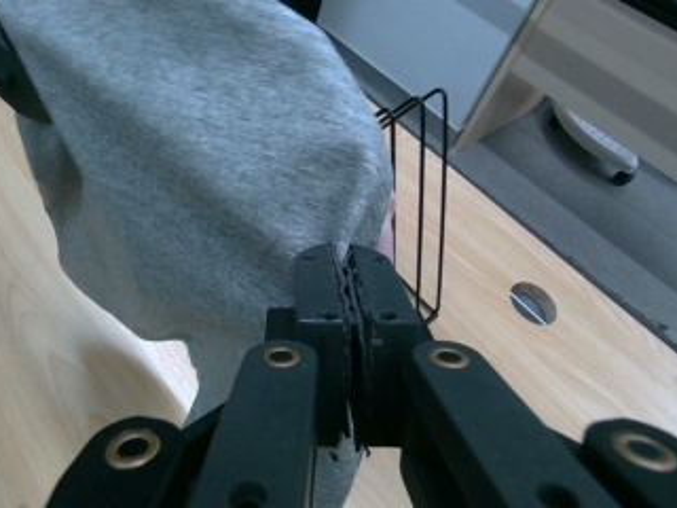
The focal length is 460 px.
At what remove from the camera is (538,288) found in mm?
489

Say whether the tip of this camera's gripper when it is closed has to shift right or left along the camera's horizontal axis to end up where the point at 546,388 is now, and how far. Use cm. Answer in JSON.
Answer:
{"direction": "right", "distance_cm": 18.1}

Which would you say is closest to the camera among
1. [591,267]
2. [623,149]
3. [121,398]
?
[121,398]

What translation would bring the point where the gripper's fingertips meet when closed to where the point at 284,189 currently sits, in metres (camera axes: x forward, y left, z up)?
(0.009, 0.014, 0.024)

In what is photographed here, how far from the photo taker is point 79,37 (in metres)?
0.153

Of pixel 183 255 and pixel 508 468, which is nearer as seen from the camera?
pixel 508 468

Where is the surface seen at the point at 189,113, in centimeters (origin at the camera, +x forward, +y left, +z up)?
(14.2, 4.7, 4.5)

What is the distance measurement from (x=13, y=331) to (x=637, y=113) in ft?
4.719

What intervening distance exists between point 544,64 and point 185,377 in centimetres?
139.3

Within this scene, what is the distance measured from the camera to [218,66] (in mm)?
136

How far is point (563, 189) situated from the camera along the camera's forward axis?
167.5 cm

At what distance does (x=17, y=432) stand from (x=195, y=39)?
0.927 feet

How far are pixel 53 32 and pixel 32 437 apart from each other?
0.255 m

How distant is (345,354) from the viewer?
0.082 metres

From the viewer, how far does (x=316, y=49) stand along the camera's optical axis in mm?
133

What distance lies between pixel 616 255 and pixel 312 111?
1.653m

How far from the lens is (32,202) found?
386 mm

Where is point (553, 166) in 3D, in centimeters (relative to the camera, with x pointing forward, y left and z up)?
(174.4, -77.8, 32.1)

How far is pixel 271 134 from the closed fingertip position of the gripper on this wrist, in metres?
0.045

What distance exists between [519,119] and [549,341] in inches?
65.10

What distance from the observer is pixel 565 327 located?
467mm

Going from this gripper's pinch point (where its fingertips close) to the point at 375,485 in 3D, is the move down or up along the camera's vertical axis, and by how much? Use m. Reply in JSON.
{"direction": "down", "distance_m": 0.156}

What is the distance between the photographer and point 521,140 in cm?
180.1

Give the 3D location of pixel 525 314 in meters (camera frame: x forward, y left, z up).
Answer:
(0.466, -0.182, -0.059)

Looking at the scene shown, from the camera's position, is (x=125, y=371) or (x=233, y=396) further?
(x=125, y=371)

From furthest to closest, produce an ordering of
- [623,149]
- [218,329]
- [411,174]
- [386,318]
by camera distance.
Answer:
1. [623,149]
2. [411,174]
3. [218,329]
4. [386,318]
